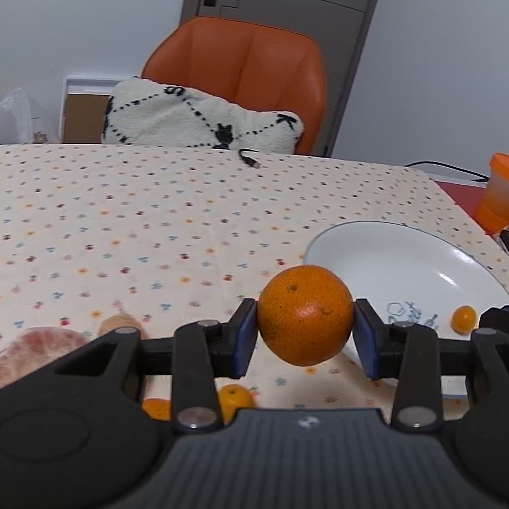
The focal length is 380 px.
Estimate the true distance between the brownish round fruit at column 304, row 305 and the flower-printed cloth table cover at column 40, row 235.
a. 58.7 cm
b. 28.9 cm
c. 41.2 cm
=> b
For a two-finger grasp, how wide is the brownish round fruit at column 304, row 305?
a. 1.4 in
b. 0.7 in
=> a
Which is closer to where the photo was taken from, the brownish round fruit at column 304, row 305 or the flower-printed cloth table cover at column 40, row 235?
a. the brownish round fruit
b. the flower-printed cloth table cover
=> a
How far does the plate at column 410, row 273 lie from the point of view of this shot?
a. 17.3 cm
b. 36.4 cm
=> b
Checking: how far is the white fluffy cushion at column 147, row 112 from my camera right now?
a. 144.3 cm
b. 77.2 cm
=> b
